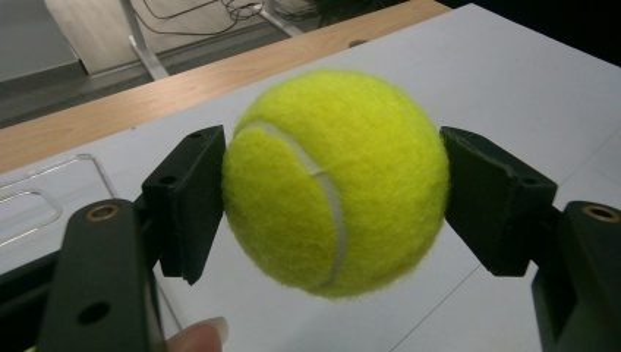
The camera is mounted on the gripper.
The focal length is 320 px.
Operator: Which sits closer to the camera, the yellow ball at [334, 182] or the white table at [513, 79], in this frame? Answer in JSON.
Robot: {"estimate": "yellow ball"}
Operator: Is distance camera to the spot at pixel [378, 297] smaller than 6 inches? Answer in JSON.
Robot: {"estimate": false}
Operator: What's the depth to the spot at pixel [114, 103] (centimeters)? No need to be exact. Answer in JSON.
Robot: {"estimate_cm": 38}
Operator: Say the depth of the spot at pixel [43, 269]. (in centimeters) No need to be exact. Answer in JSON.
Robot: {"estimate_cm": 7}
